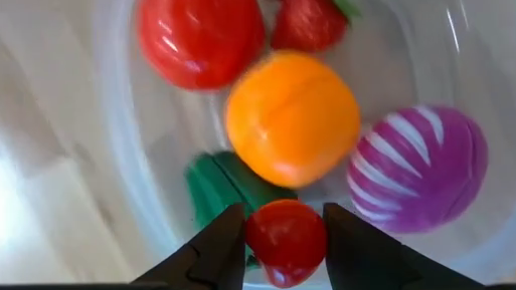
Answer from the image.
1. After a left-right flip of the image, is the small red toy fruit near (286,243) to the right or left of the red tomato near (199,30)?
Left
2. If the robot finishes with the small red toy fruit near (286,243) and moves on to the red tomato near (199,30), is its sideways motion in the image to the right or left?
Left
